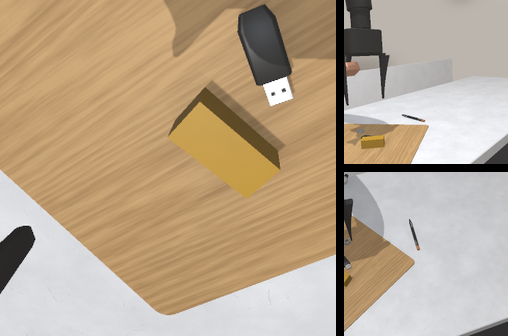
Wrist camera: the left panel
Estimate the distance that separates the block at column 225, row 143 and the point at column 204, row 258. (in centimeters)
10.2 centimeters
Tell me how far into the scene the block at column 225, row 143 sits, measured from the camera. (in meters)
0.165 meters
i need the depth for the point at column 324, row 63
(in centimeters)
15.5 centimeters
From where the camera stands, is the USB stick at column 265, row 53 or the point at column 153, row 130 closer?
the USB stick at column 265, row 53
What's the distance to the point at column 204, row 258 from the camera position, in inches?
9.3 inches
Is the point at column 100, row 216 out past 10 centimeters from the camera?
yes
